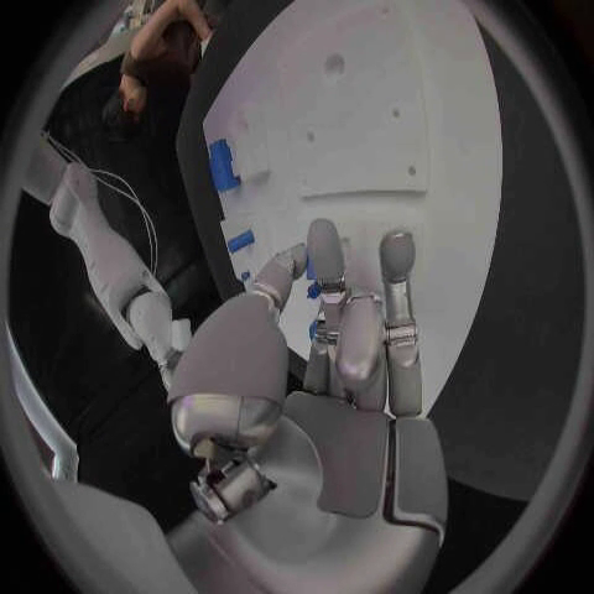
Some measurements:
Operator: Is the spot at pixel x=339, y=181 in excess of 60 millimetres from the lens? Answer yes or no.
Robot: yes
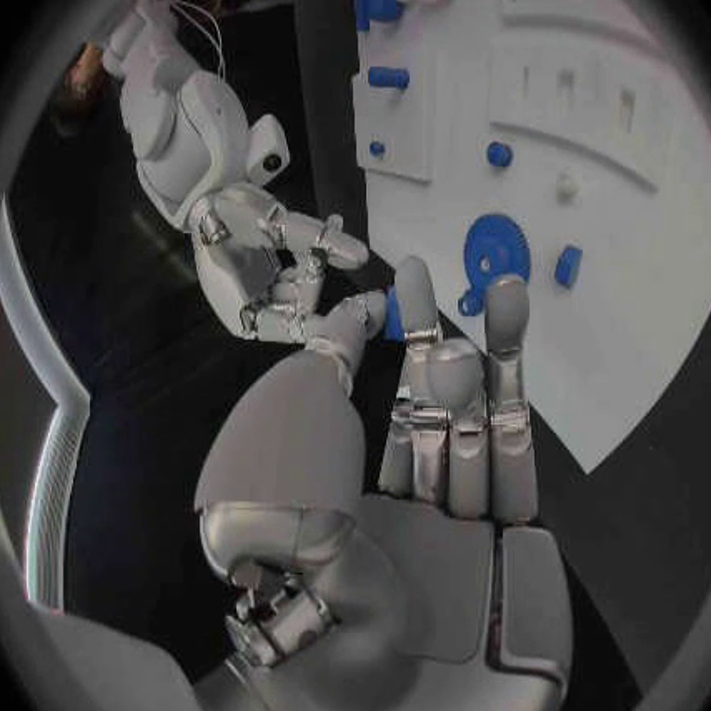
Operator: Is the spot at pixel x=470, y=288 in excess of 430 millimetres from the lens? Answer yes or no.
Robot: no
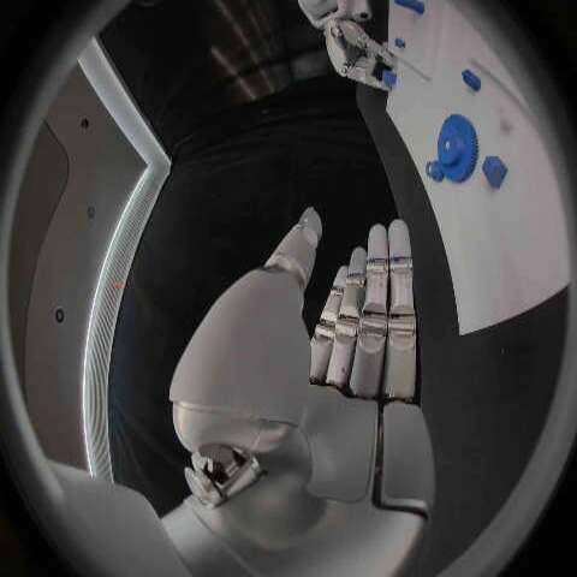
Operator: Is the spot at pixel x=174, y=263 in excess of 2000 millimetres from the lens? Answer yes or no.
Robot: no
